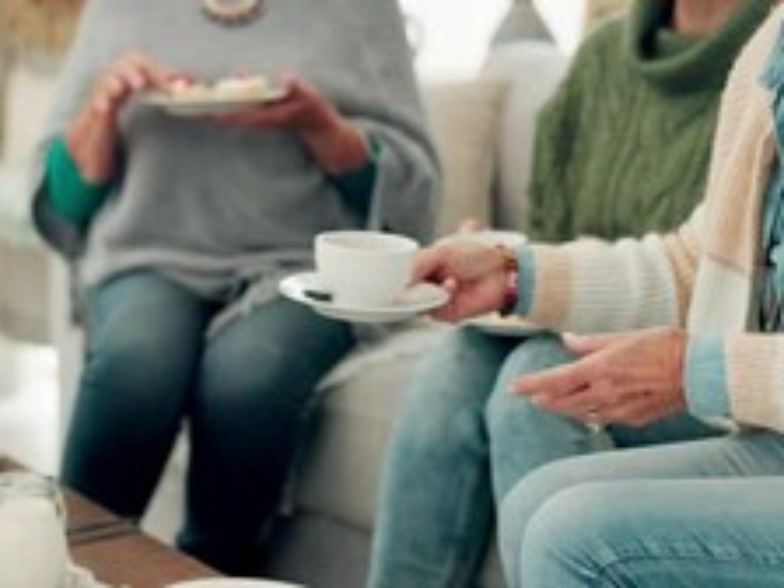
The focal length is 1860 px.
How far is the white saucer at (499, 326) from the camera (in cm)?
201.4
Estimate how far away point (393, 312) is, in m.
1.799
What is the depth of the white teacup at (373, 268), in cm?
177.2
